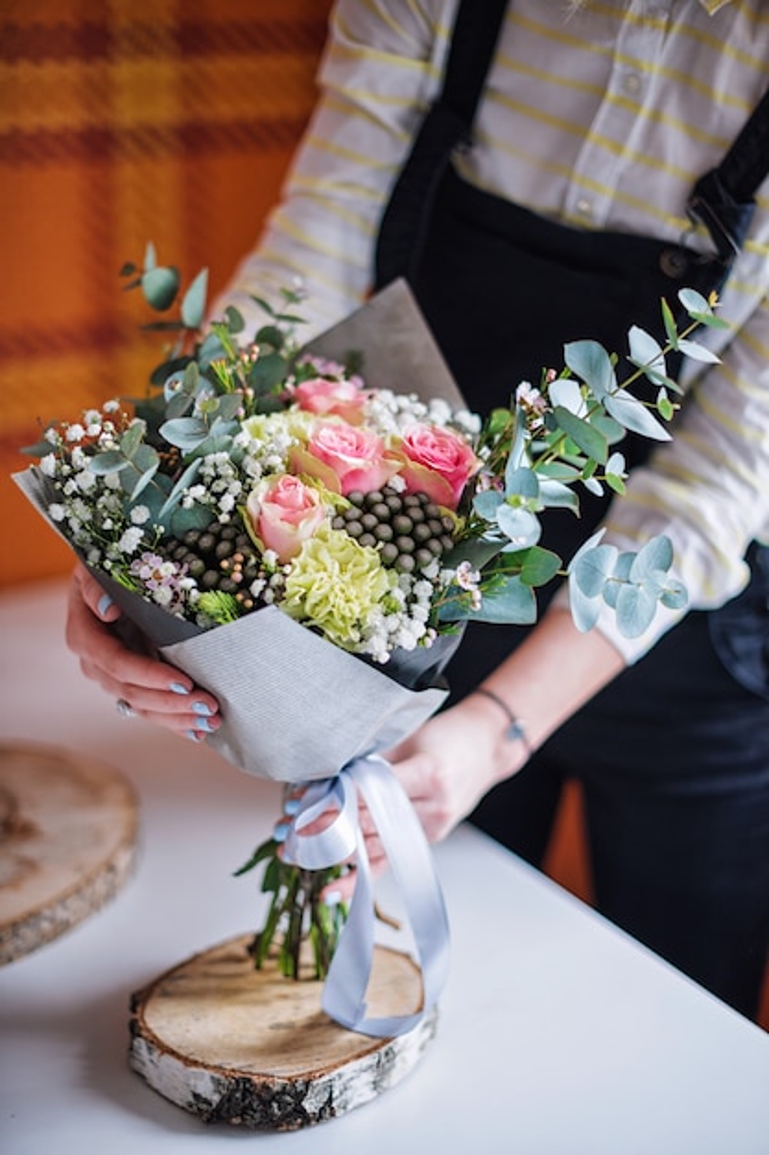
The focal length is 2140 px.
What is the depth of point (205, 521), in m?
1.24
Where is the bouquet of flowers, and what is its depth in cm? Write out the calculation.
Position in the image: (343, 556)
Edge pixels: (332, 1015), (371, 301)
Apparent size = √((371 - 332)² + (1015 - 301)²) = 715 px
Physical size ≈ 41.2 cm
Depth = focal length · physical size / apparent size = 2140 · 41.2 / 715 = 123.3 cm
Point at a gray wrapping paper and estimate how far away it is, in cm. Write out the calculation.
Position in the image: (277, 654)
Edge pixels: (255, 772), (399, 281)
Apparent size = √((399 - 255)² + (772 - 281)²) = 512 px
Physical size ≈ 30.0 cm
Depth = focal length · physical size / apparent size = 2140 · 30.0 / 512 = 125.4 cm
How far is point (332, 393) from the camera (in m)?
1.31
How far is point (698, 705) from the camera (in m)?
1.63
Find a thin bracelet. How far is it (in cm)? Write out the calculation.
Position in the image: (511, 718)
Edge pixels: (484, 687), (532, 753)
Apparent size = √((532 - 484)² + (753 - 687)²) = 82 px
Physical size ≈ 5.6 cm
Depth = focal length · physical size / apparent size = 2140 · 5.6 / 82 = 146.1 cm
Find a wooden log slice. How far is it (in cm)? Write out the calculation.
Position in the image: (270, 1039)
Edge pixels: (133, 1039), (428, 1039)
Apparent size = 428 - 133 = 295 px
Physical size ≈ 18.3 cm
Depth = focal length · physical size / apparent size = 2140 · 18.3 / 295 = 132.8 cm
